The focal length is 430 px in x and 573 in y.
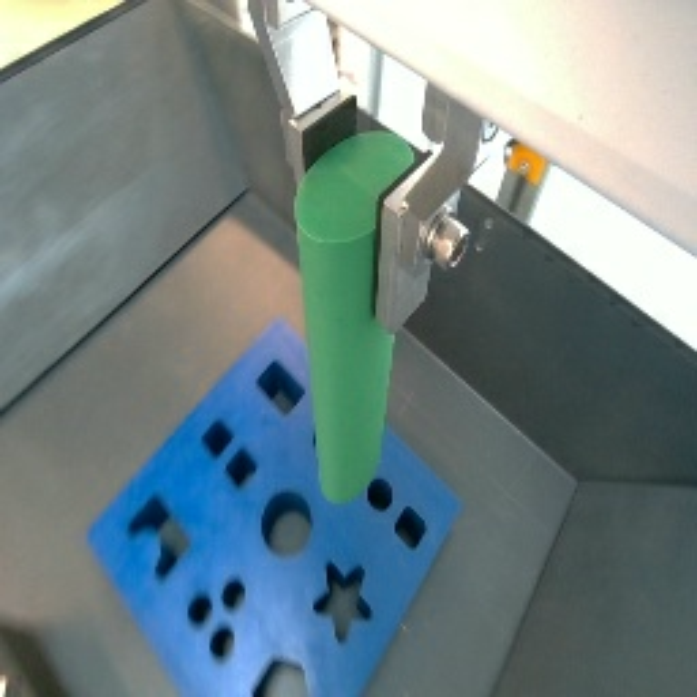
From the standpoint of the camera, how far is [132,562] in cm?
34.3

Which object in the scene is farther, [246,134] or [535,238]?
[246,134]

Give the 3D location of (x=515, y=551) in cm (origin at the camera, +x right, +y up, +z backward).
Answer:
(16.7, -14.6, -40.3)

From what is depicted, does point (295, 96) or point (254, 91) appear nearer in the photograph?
point (295, 96)

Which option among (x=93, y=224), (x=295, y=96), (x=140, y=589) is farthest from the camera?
(x=93, y=224)

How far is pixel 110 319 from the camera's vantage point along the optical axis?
49.8cm

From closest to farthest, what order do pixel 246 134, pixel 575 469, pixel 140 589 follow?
pixel 140 589 < pixel 575 469 < pixel 246 134

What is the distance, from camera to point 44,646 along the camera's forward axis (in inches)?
14.18

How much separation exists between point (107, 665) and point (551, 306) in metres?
0.452

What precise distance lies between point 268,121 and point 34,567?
428 mm

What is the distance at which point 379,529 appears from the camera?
360mm

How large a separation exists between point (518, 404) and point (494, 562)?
12.5cm

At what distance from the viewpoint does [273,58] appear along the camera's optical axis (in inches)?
4.66

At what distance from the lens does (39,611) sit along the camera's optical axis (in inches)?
14.62

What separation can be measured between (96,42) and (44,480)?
1.221ft

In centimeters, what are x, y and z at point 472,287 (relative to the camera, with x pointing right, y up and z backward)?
(13.3, 4.6, -42.8)

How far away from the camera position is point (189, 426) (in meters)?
0.394

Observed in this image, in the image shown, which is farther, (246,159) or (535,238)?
(246,159)

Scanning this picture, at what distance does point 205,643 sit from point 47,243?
0.365 metres

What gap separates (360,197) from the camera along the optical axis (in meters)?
0.122

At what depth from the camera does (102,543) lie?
13.73 inches

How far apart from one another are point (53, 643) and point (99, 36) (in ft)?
1.578

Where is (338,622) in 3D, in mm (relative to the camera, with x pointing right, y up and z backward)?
(-1, -178, -367)
